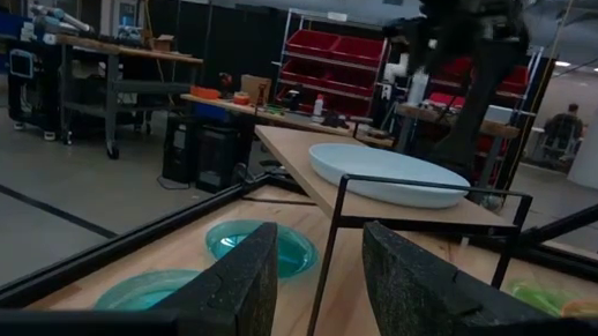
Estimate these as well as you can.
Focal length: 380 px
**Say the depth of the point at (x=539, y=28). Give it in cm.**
420.0 cm

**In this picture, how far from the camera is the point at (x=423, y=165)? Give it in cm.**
50.2 cm

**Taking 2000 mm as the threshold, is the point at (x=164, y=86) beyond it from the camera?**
yep

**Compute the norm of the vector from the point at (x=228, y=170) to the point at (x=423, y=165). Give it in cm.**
260.9 cm

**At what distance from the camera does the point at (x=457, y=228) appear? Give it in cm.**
34.7 cm

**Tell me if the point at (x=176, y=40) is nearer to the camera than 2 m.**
nope

